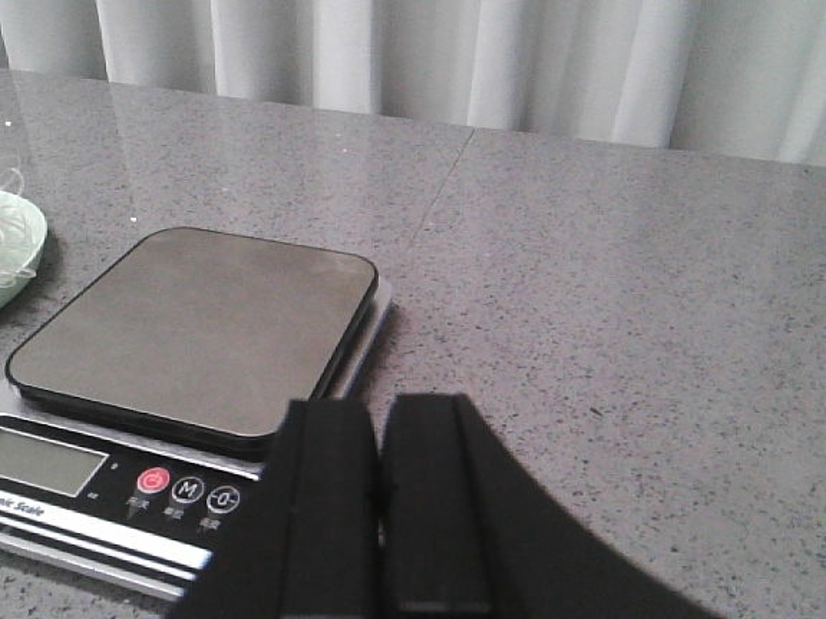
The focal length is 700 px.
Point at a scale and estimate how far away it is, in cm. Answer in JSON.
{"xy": [103, 462], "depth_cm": 27.5}
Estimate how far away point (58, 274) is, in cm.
43.4
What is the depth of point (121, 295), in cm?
34.9
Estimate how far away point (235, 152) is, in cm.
60.4
